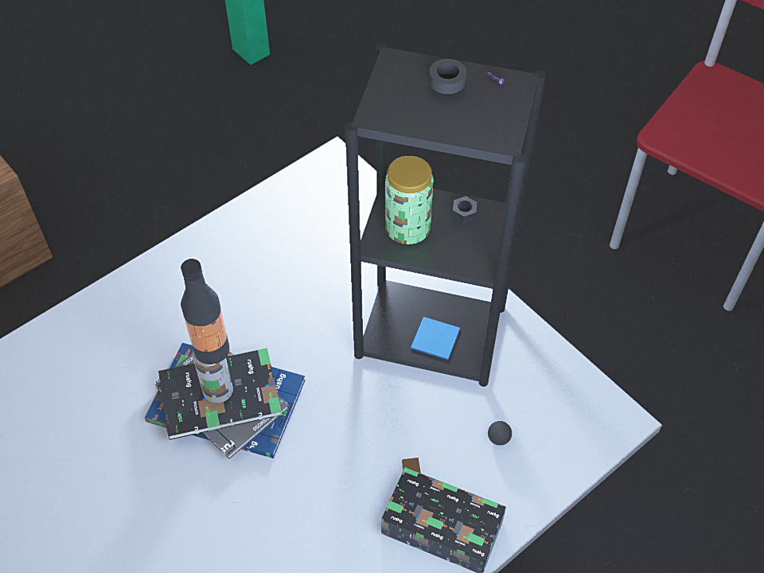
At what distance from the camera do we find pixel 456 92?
1.45 meters

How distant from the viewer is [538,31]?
3.69 m

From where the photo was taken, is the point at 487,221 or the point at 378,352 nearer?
the point at 487,221

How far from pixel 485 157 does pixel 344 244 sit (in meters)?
0.70

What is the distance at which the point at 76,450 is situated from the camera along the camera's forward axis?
178.5 cm

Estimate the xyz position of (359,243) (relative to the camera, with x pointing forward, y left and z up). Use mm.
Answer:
(1618, 36, 68)

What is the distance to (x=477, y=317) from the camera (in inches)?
76.01

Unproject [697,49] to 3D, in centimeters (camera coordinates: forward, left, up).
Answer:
(362.9, -112.7, 84.6)

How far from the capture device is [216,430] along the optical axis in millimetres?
1778

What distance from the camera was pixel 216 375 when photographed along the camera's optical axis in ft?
5.63

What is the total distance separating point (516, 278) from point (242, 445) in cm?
145.6

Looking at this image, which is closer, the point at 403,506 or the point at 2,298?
the point at 403,506

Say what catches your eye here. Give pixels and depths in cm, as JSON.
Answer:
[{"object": "nut", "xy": [464, 215], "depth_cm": 167.2}, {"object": "book", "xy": [235, 411], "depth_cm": 178.6}]

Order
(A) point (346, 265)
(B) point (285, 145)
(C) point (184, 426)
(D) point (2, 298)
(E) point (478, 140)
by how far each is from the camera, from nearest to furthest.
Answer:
(E) point (478, 140) → (C) point (184, 426) → (A) point (346, 265) → (D) point (2, 298) → (B) point (285, 145)

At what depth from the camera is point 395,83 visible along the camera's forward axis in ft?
4.80

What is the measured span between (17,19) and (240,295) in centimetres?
227.1

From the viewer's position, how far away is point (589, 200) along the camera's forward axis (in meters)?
3.22

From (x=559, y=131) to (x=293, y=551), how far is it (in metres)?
2.10
